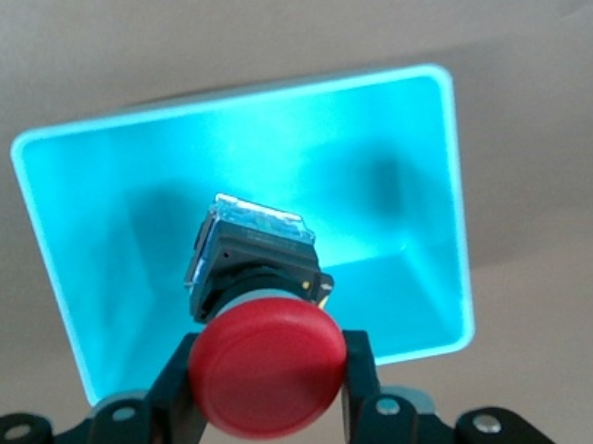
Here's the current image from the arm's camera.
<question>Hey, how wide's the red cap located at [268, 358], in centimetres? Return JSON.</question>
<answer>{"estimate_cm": 3.6}</answer>
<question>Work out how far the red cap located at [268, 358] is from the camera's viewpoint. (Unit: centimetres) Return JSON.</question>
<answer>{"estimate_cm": 12.9}</answer>
